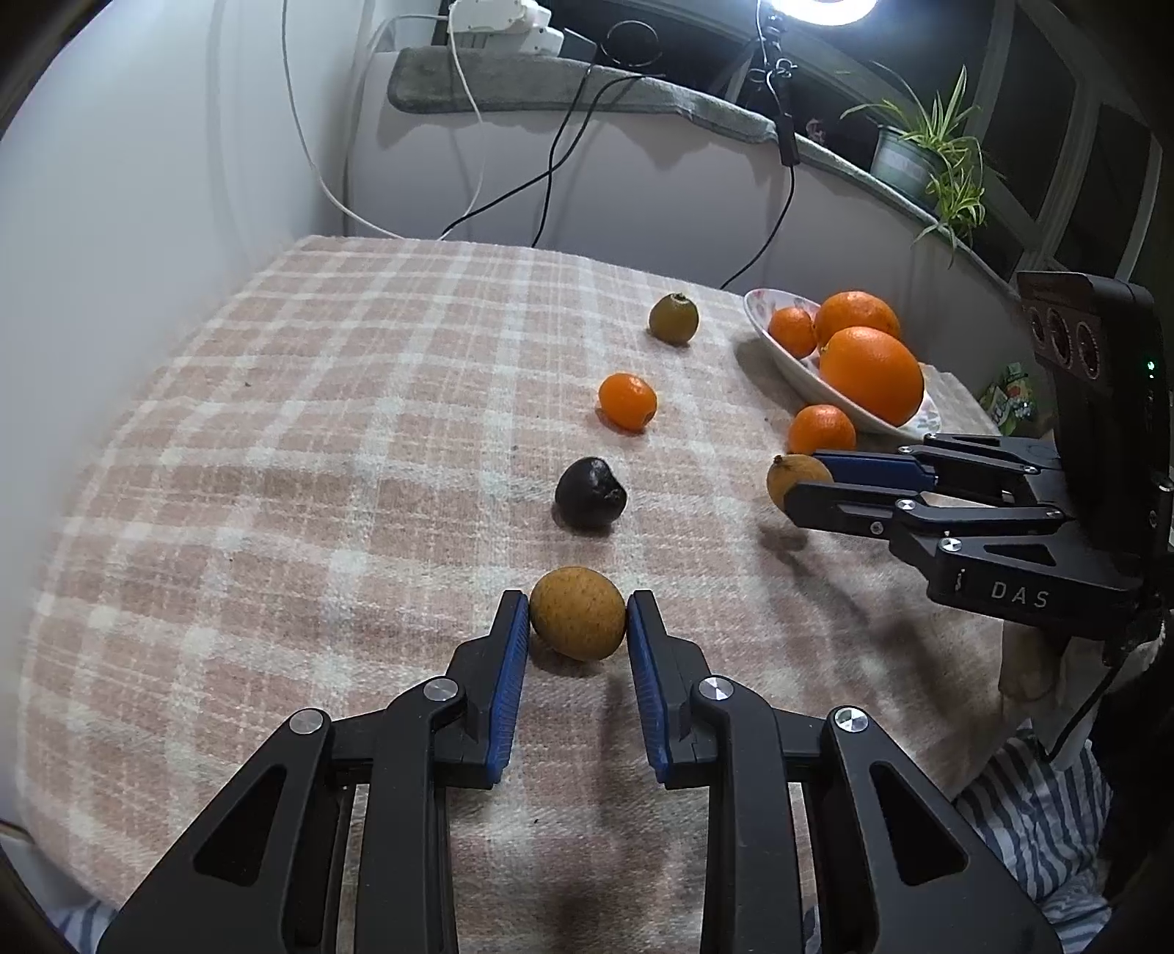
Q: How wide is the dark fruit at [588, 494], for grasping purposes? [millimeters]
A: about 25 millimeters
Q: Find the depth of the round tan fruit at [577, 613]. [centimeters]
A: about 11.1 centimeters
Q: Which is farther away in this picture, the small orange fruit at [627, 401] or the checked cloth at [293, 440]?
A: the small orange fruit
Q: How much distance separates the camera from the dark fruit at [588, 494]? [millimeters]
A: about 155 millimeters
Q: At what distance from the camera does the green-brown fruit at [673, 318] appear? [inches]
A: about 10.5 inches
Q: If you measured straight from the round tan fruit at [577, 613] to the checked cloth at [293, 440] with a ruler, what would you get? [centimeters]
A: about 13.5 centimeters
